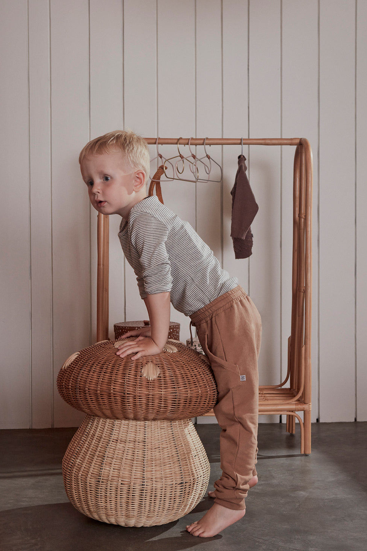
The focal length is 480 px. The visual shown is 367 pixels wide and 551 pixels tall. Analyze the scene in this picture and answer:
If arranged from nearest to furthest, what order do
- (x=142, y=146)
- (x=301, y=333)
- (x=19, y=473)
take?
(x=142, y=146)
(x=19, y=473)
(x=301, y=333)

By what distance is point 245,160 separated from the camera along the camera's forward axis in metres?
2.32

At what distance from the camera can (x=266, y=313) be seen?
247 centimetres

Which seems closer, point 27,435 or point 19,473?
point 19,473

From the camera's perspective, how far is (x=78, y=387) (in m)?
1.27

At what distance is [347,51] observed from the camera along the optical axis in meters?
2.49

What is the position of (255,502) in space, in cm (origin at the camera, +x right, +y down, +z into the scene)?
(23, 73, 153)

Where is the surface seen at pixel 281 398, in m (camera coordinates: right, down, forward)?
(0.43, 0.54, 2.10)

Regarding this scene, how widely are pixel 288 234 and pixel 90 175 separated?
1.39 metres

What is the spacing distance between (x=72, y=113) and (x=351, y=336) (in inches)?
72.7

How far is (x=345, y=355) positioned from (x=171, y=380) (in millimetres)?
1540

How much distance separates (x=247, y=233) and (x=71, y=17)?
4.59ft

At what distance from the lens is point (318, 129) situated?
8.17 ft

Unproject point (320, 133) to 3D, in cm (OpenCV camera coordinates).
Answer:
(72, -74, 249)

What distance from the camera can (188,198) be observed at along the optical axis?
2436 millimetres

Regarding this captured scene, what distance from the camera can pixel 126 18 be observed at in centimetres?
240

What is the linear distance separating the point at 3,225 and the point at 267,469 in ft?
5.47

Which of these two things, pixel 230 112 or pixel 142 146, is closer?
pixel 142 146

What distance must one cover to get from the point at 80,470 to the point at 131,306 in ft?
3.96

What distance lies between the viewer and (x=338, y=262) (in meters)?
2.51

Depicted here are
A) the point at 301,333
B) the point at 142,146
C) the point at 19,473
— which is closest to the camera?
the point at 142,146

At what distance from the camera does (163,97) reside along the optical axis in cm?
243
